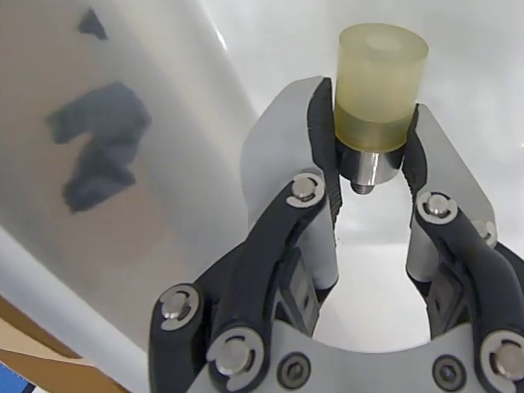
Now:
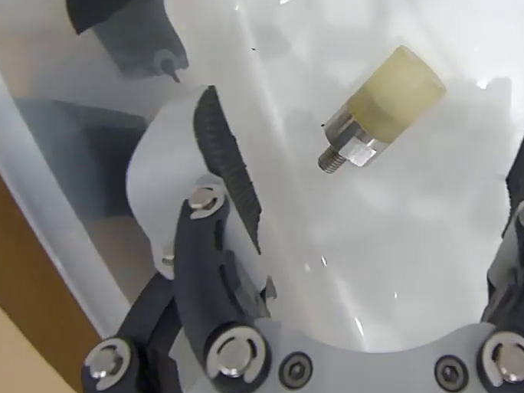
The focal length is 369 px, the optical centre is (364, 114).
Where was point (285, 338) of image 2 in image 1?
on the gripper
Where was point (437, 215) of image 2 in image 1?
out of view
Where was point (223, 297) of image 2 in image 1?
on the gripper
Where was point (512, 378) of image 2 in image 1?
on the gripper
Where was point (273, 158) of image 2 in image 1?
out of view
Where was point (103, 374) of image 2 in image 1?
on the gripper
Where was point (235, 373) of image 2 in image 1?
on the gripper
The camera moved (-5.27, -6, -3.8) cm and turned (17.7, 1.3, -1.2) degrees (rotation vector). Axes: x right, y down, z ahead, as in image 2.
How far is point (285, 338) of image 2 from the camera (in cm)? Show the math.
Same point in image 1: it moves with the camera, so can't triangulate
Depth by eye: about 6.4 cm
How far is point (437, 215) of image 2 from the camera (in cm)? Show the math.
Same point in image 1: out of view, so can't triangulate
Depth by eye: about 16.9 cm
